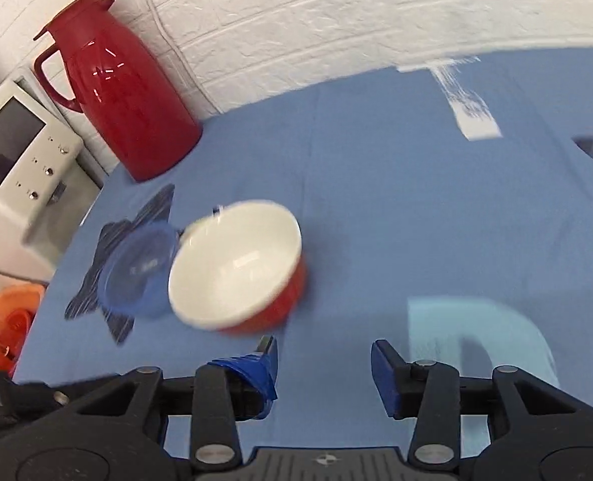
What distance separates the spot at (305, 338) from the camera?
about 26.4 cm

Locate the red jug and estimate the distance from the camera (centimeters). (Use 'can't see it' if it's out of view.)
(121, 95), 45.6 cm

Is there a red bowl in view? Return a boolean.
true

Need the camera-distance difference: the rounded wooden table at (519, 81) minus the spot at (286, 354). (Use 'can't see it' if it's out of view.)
can't see it

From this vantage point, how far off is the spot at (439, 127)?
about 35.8 cm

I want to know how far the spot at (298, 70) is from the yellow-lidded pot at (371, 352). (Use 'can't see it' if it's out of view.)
can't see it

